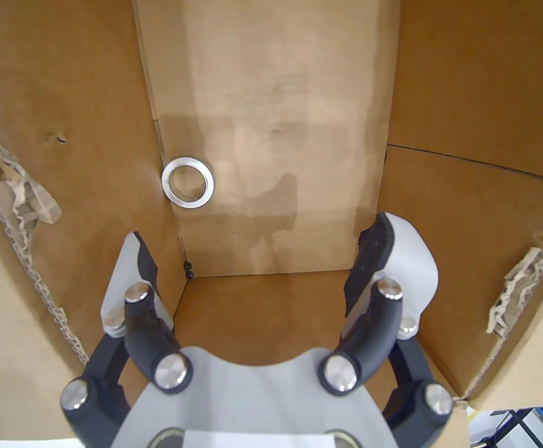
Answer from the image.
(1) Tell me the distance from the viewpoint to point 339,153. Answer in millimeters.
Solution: 218mm
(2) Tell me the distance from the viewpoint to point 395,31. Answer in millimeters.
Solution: 175mm
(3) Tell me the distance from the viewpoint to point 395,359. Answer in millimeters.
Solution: 78mm
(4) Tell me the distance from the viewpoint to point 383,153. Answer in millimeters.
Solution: 220mm
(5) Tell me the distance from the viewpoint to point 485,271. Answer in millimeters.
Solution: 127mm
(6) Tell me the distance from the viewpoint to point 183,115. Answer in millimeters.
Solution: 192mm
